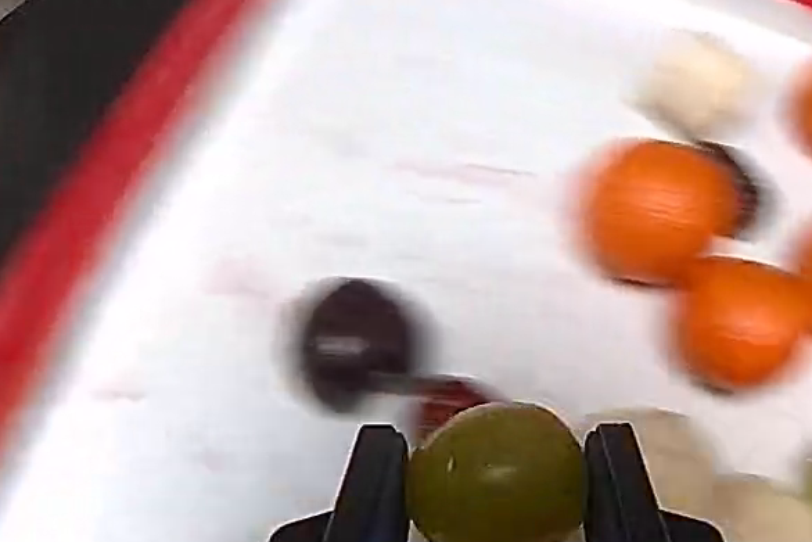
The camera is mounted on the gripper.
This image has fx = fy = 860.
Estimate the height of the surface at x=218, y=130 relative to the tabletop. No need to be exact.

roughly 0 mm

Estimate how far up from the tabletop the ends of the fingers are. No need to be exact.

roughly 52 mm

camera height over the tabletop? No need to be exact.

roughly 177 mm

